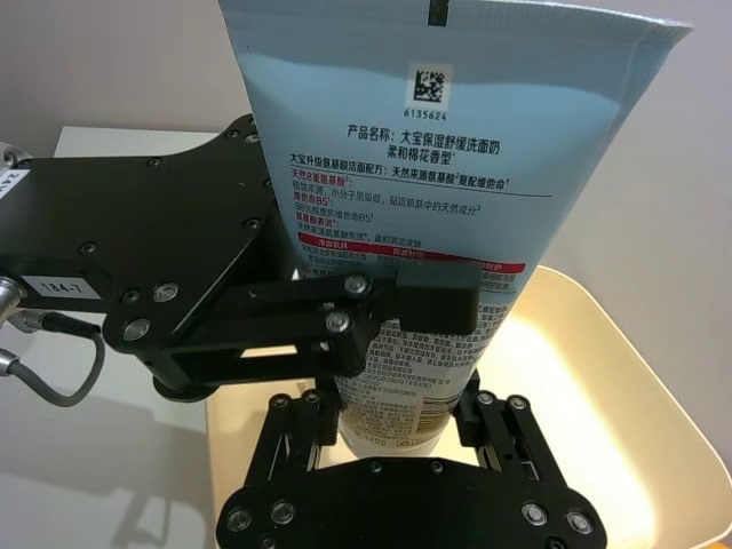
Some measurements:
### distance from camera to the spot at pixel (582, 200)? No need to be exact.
17 inches.

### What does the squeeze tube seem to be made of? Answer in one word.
Plastic

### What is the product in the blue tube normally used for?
It is used for washing the face.

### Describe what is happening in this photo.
Black robot grippers are around a light blue squeeze tube covered in Chinese text, held cap end down. Behind and below it is a cream-coloured container on a white surface. A second black arm with a cable reaches in from the left.

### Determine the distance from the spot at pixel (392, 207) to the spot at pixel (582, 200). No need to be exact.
Roughly 15 inches in a straight line.

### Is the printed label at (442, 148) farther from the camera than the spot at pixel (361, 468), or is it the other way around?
The spot at pixel (361, 468), I'd say.

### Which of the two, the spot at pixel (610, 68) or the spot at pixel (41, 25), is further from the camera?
The spot at pixel (41, 25) is the farther one.

